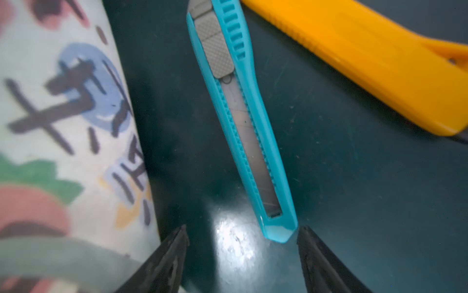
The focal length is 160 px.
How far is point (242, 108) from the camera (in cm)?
9.6
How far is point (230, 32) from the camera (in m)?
0.09
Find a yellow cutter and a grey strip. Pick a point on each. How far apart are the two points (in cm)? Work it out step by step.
Yellow cutter: pixel (412, 69), depth ≈ 7.9 cm
Grey strip: pixel (229, 84), depth ≈ 9.5 cm
Gap across the image ≈ 8.9 cm
Depth gap = 9.5 - 7.9 = 1.6 cm
Distance = √(gap across the image² + depth gap²) = √(8.9² + 1.6²) = 9.0 cm
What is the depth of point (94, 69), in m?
0.08
